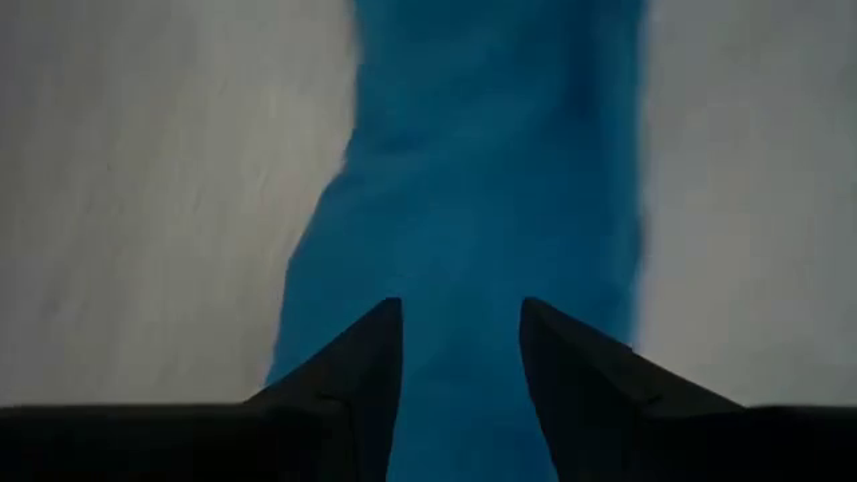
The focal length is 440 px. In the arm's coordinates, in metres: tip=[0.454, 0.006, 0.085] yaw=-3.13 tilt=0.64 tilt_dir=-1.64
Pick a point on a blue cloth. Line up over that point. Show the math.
Blue cloth: at (474, 216)
Where the gripper would land: (447, 341)
Offset right in the image ≈ 0.012 m
Offset up in the image ≈ 0.053 m
Image right, in the arm's axes = (cos(yaw), sin(yaw)) = (cos(-3.13), sin(-3.13)) = (-1.000, -0.012)
Image up, in the arm's axes = (-sin(yaw), cos(yaw)) = (0.012, -1.000)
Move = offset right × image right + offset up × image up = 0.012 × (-1.000, -0.012) + 0.053 × (0.012, -1.000) = (-0.011, -0.053) m
New position = tip + move = (0.454, 0.006) + (-0.011, -0.053) = (0.443, -0.047) m
Distance to move = √((-0.011)² + (-0.053)²) = 0.054 m
Already lined up (within 0.02 m)? 0.054 ≥ 0.02, so no
